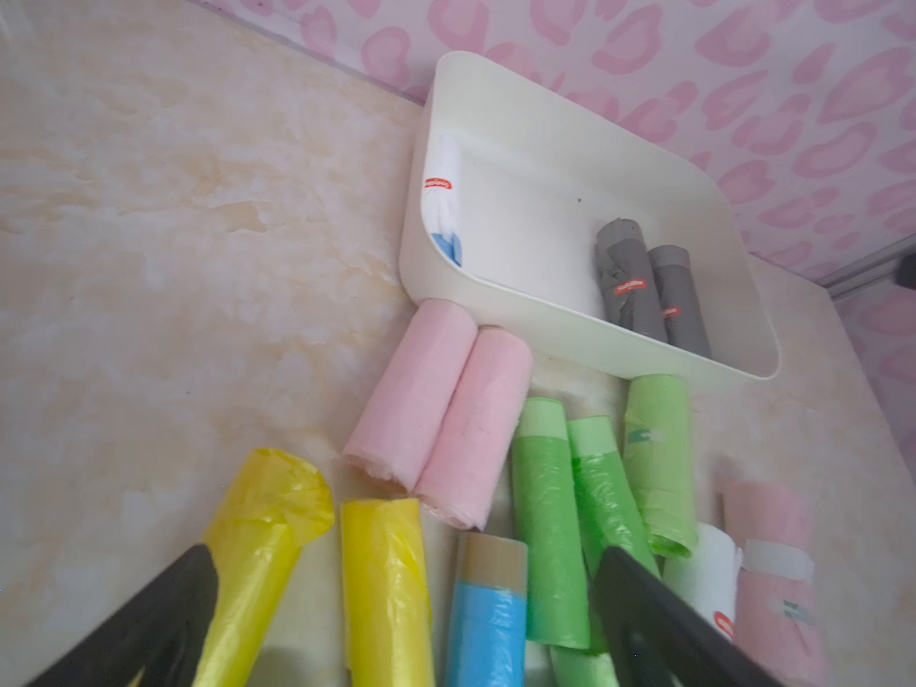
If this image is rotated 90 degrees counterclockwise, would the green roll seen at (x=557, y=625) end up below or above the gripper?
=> Above
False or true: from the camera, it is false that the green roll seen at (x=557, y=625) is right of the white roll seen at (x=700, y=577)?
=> True
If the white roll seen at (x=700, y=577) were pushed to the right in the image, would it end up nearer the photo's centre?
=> No
